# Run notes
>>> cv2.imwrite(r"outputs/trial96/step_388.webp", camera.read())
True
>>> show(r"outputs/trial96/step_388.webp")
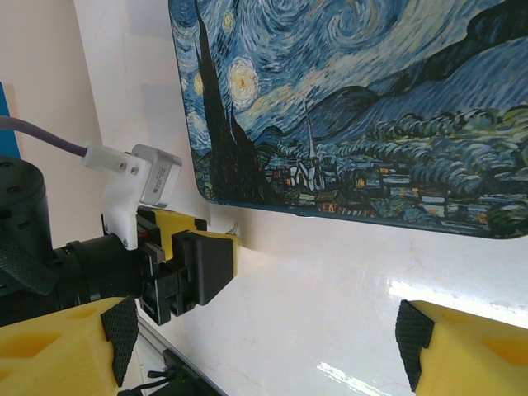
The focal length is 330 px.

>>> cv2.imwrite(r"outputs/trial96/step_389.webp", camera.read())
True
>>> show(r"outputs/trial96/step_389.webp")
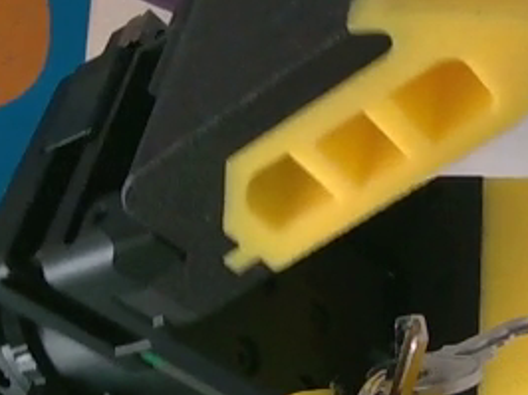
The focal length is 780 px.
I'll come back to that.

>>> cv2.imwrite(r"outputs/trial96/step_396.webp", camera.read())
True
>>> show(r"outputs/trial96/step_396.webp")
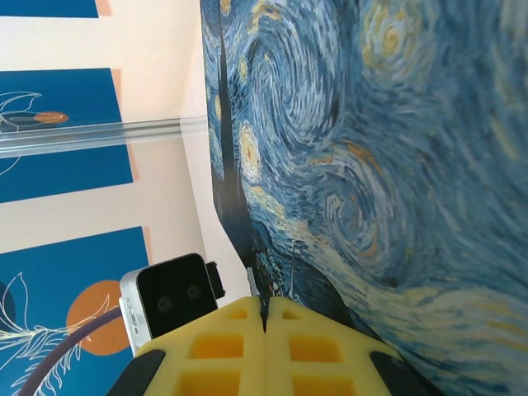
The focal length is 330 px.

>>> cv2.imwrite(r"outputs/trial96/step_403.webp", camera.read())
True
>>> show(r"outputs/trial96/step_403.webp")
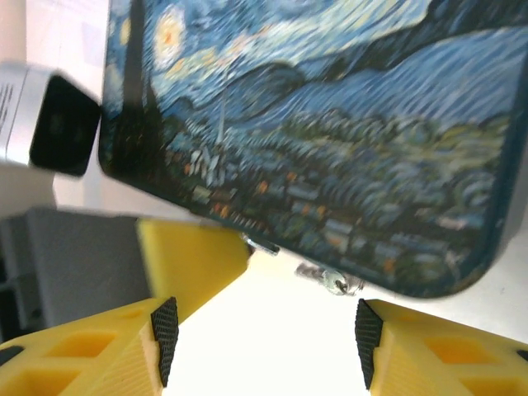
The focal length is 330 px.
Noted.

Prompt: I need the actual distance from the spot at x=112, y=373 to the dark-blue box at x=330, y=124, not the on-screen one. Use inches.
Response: 3.0

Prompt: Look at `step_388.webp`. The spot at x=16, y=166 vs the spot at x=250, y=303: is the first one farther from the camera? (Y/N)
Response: N

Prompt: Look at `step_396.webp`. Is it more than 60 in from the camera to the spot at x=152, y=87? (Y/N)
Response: N

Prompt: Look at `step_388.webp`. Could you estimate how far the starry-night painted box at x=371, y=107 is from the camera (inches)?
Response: 4.1

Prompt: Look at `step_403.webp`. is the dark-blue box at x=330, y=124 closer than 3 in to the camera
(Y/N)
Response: N

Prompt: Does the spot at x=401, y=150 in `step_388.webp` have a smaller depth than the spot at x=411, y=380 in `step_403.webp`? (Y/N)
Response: N

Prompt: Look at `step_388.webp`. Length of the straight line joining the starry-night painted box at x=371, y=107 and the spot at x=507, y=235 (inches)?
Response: 2.1

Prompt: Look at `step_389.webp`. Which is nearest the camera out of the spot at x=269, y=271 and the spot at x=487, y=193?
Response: spot at x=269, y=271

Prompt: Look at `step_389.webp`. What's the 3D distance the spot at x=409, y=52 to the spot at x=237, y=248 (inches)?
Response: 1.5

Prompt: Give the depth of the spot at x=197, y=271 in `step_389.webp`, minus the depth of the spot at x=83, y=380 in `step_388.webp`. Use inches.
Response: 1.6

